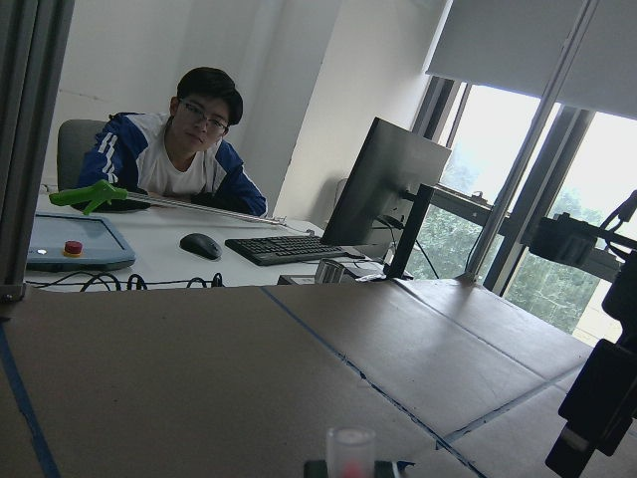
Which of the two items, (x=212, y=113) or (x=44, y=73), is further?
(x=212, y=113)

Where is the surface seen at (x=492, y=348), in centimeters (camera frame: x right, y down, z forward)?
(34.5, 21.2, 92.2)

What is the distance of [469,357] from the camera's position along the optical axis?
2.773ft

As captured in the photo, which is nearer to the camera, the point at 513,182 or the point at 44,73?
the point at 44,73

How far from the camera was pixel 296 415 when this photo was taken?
51.7 cm

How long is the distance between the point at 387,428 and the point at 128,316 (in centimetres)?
35.2

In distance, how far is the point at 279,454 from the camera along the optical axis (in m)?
0.45

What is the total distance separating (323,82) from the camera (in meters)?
2.35

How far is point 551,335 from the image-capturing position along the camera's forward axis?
1.15 metres

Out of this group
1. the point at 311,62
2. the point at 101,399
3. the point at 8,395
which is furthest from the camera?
the point at 311,62

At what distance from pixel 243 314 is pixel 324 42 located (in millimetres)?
1916

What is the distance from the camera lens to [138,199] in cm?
117.7

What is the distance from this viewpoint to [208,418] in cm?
46.6

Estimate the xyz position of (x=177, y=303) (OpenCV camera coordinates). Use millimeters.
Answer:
(-204, 89, 669)

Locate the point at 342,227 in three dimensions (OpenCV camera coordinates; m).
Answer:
(0.057, -0.034, 1.100)

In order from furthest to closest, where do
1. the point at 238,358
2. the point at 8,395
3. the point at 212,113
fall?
the point at 212,113
the point at 238,358
the point at 8,395

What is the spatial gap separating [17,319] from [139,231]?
660 mm

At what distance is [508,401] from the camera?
2.375ft

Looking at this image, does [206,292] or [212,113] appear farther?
[212,113]

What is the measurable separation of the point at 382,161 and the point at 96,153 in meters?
0.76

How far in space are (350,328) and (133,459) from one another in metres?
0.45

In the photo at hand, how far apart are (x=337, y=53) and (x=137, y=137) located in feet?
4.39

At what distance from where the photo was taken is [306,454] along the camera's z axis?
1.524 feet
